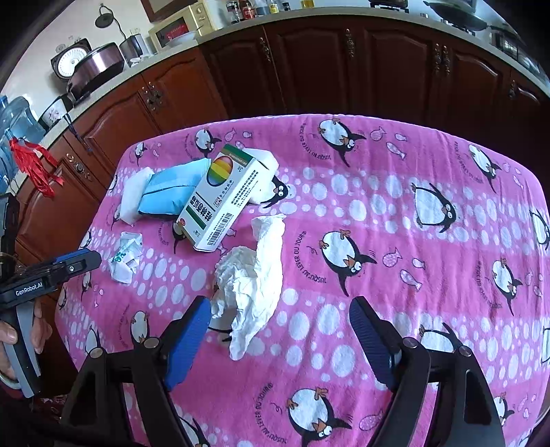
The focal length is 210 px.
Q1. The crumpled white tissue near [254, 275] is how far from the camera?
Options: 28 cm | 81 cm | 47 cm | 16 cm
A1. 16 cm

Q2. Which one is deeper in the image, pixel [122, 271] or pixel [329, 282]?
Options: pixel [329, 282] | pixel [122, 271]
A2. pixel [122, 271]

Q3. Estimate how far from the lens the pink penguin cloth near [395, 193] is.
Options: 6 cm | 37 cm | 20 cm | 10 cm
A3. 20 cm

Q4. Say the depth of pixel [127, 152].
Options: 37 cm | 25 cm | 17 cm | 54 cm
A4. 37 cm

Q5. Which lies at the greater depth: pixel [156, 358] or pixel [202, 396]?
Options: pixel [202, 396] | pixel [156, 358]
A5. pixel [202, 396]

